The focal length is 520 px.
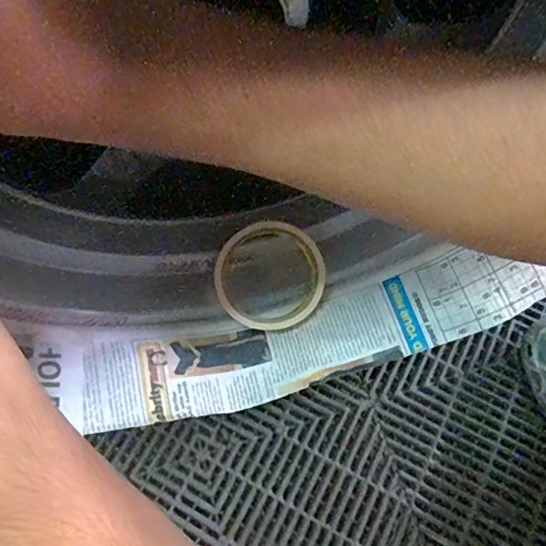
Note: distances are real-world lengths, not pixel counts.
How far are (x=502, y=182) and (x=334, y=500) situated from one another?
1.536 feet

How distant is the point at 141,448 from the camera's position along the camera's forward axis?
0.584 meters

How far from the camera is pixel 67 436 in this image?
0.644 ft

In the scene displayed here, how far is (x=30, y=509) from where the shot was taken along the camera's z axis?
0.580 ft

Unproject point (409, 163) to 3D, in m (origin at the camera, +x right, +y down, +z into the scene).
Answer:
(0.049, -0.039, 0.186)

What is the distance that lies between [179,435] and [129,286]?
235 millimetres

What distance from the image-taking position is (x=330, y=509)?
55.9 centimetres

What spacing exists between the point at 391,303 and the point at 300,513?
0.264 metres

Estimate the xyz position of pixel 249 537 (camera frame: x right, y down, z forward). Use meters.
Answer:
(-0.024, 0.279, 0.547)

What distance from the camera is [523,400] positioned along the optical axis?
59.6cm

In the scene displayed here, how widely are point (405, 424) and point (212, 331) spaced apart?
27.1cm

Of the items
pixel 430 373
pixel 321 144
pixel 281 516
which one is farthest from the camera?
pixel 430 373

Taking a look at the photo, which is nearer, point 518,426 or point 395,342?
point 395,342

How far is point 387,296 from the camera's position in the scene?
0.455 metres

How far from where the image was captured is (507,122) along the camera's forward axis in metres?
0.183

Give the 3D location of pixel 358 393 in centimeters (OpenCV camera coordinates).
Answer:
(10.1, 14.2, 61.1)

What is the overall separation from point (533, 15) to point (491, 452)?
0.447 meters

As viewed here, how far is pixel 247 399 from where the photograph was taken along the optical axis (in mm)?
450

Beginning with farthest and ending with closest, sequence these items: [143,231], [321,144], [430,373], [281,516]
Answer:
[430,373] > [281,516] > [143,231] > [321,144]

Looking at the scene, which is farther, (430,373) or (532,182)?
(430,373)

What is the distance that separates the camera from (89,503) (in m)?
0.189

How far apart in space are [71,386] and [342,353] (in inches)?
8.67

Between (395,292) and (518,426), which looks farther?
(518,426)
